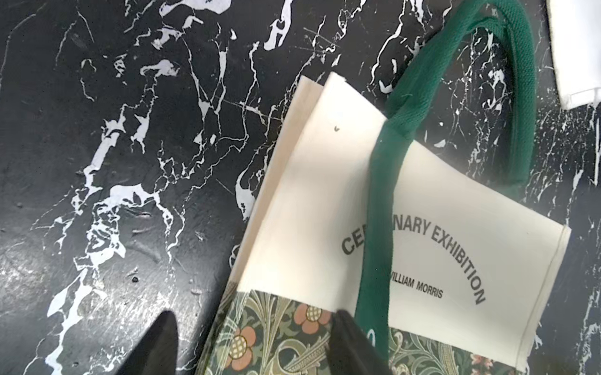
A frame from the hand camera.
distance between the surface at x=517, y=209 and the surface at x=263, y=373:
28.7 cm
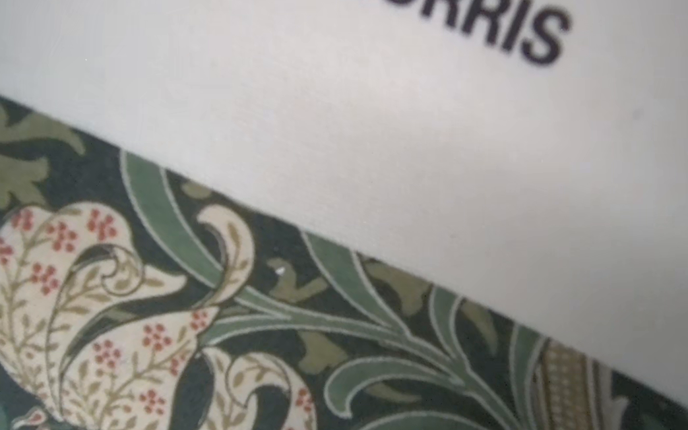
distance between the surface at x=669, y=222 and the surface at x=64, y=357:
11.5 cm
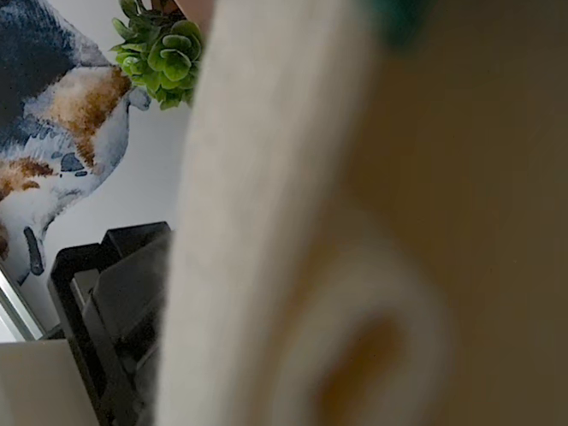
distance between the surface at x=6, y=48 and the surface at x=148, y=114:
18.1 cm
